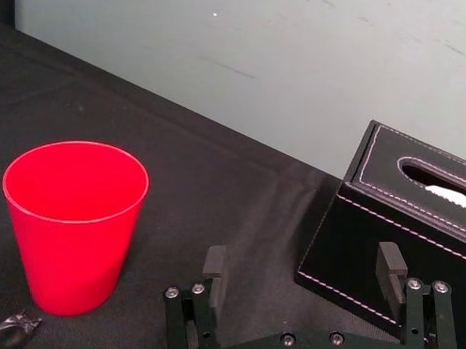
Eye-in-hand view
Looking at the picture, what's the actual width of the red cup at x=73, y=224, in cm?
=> Just about 5.7 cm.
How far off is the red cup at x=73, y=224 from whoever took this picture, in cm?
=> Looks like 15.7 cm.
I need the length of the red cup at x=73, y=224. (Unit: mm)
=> 94 mm.
